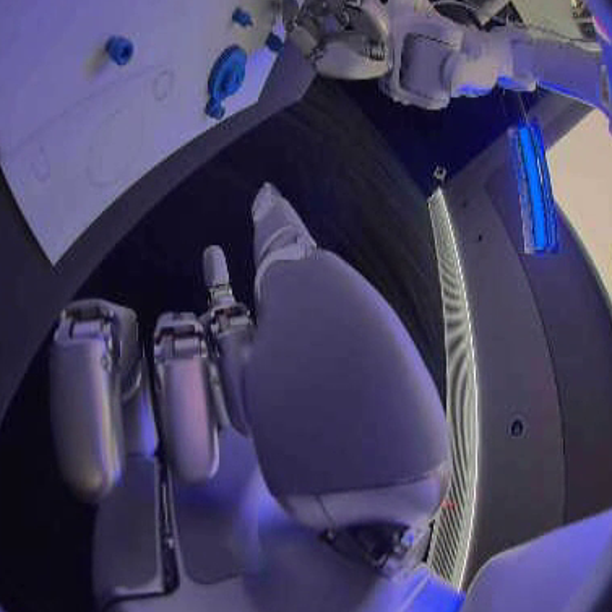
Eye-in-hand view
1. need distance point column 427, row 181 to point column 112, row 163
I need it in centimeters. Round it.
325 centimeters
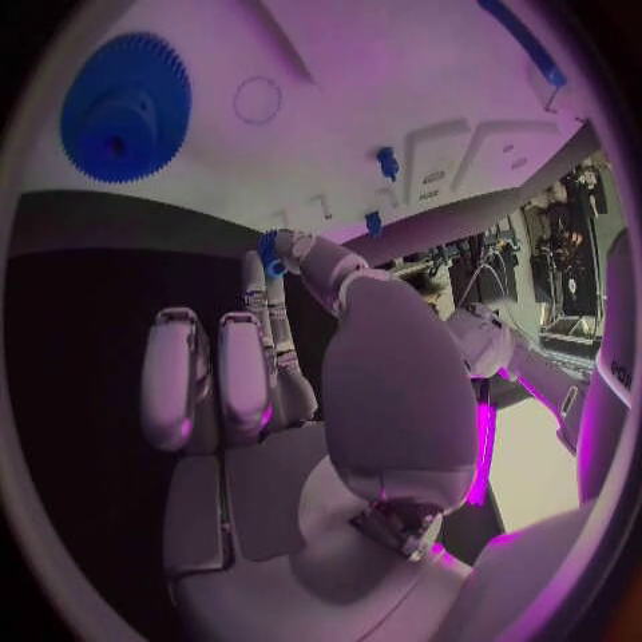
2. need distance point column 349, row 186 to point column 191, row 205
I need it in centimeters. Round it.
14 centimeters
